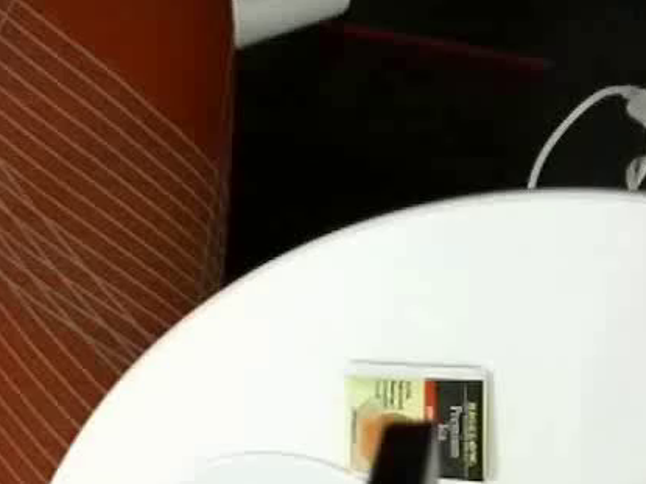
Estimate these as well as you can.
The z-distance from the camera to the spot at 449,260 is 49.0 cm.
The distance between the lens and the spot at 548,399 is 48.4 cm.
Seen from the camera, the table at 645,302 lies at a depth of 46.3 cm.
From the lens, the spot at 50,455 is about 90.8 cm away.
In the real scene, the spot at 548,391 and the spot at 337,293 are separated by 10.3 cm, point to point.
